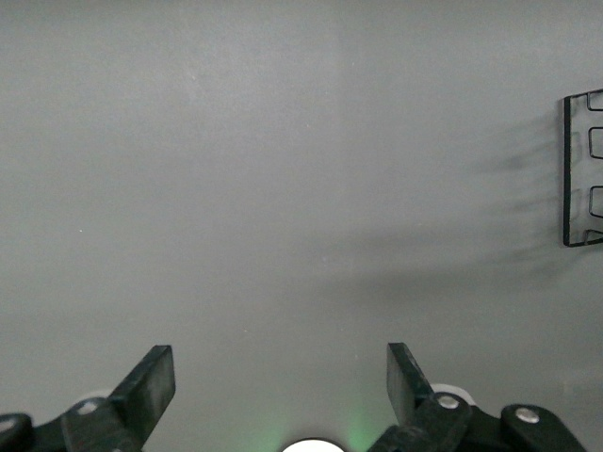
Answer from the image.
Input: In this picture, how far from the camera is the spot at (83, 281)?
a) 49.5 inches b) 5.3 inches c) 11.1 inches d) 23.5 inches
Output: d
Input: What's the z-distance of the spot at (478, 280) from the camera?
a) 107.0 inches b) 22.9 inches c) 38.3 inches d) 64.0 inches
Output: b
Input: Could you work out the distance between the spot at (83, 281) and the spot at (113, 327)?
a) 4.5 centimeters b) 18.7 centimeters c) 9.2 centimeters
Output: c
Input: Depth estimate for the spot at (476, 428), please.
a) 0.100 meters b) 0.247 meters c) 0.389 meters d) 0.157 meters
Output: a
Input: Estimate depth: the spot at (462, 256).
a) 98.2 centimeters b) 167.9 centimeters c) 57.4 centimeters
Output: c
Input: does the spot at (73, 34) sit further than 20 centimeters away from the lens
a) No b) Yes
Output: b
